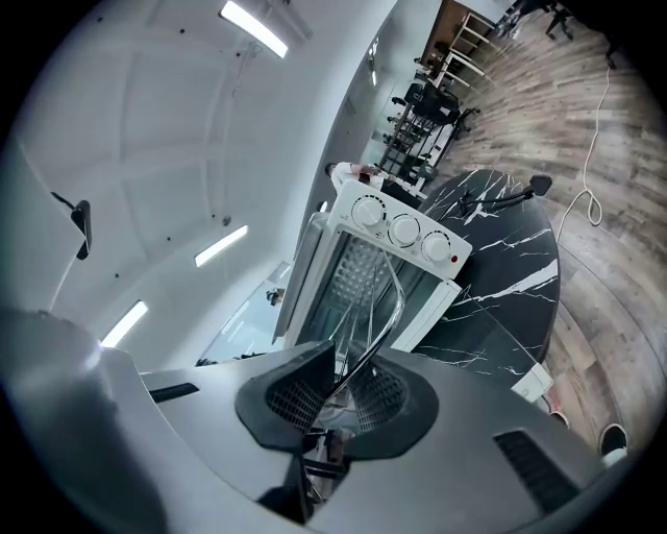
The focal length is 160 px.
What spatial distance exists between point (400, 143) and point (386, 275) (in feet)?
12.54

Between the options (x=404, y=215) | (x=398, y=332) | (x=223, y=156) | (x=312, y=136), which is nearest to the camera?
(x=404, y=215)

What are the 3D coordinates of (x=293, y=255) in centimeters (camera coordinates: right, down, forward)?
(-135.0, -32.5, 440.4)

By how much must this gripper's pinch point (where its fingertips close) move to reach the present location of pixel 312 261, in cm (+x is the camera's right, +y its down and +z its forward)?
(-4.1, -6.2, 15.8)

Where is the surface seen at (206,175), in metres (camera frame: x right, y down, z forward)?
(-2.347, -1.592, 2.048)

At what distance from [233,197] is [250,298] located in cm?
225.0

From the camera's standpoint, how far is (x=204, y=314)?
2.55 m

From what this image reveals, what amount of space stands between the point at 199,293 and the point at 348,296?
3624 millimetres

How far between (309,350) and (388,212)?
20.8 cm

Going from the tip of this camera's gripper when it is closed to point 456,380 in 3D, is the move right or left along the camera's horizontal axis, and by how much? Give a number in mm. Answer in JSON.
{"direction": "right", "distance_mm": 59}

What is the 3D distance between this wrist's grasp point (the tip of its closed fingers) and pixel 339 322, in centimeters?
42.8

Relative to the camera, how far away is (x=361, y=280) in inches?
20.99

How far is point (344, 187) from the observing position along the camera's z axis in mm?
217

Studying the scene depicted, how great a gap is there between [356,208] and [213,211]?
3.64m

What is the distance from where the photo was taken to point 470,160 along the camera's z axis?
1.33 metres

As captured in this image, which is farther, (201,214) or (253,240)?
(253,240)

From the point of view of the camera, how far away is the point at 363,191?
216 mm

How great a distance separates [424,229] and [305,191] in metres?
3.59

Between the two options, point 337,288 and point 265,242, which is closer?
point 337,288

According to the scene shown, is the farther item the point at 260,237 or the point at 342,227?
the point at 260,237

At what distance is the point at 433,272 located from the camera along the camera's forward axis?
0.25 m

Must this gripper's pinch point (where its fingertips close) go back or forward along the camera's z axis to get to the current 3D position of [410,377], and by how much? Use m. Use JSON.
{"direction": "back", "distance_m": 0.047}

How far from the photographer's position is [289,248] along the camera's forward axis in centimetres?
429.6

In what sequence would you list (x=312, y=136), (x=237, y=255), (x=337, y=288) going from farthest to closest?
(x=237, y=255), (x=312, y=136), (x=337, y=288)

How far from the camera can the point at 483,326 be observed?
170 mm

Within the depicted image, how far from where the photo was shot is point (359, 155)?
13.209ft

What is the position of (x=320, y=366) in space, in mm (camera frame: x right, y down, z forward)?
(-12, 62, 88)
